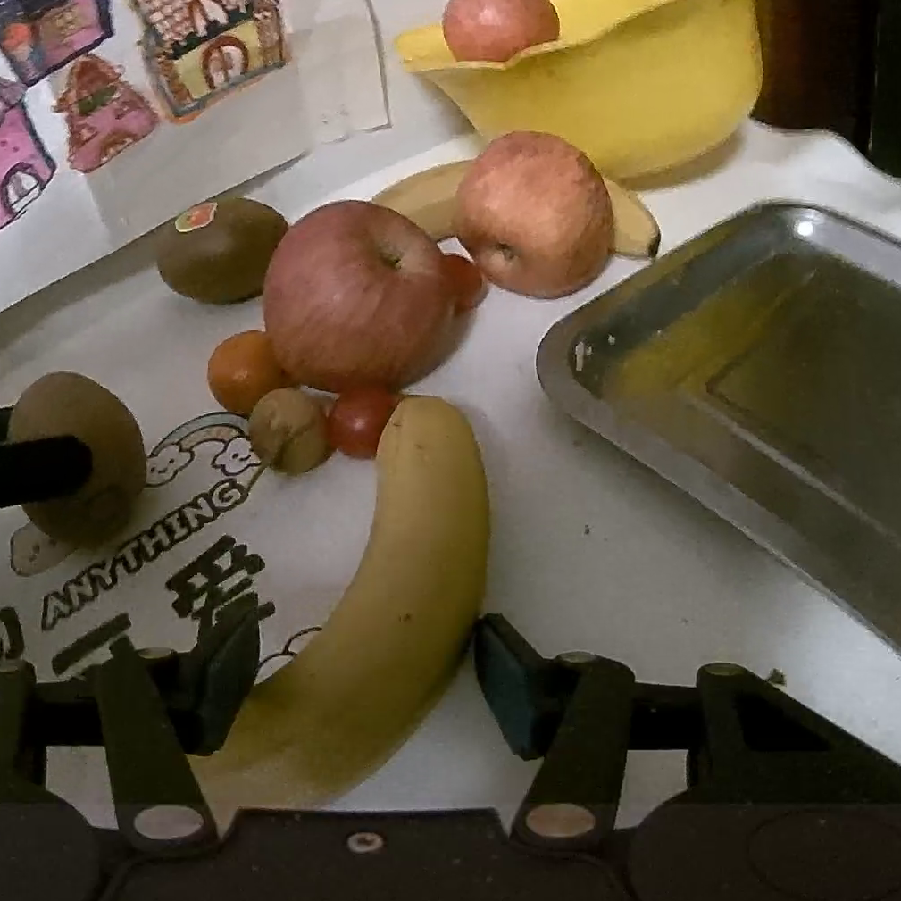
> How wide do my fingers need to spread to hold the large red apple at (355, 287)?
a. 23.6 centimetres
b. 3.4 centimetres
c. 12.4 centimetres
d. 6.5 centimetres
d
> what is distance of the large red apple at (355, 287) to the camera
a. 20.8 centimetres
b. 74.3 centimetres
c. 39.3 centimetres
a
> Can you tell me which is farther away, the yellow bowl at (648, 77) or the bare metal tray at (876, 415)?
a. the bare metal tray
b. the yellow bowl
b
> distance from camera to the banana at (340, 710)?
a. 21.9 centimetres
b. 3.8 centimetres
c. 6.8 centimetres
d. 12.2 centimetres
d
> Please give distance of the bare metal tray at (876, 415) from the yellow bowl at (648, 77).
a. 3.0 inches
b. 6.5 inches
b
